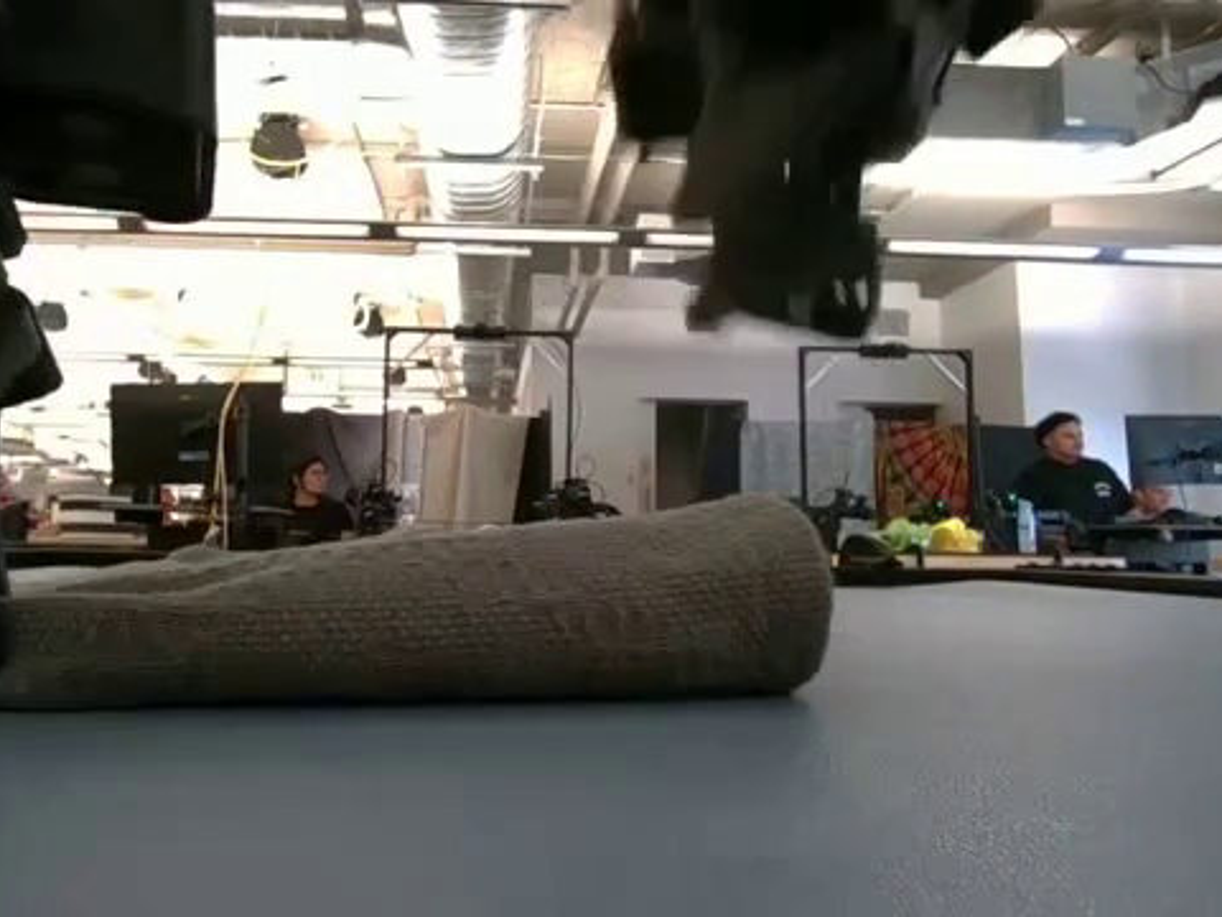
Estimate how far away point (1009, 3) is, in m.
0.326
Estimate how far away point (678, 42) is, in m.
0.298
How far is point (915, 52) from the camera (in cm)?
25.7
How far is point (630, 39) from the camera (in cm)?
30.1
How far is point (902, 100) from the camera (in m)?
0.269
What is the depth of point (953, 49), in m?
0.292
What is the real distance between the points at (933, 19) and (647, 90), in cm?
9.6
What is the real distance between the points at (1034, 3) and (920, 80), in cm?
10.3
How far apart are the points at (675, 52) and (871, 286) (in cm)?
11.1
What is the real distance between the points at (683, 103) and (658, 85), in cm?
1.2
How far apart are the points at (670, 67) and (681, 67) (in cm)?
0.4
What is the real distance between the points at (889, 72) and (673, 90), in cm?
7.7
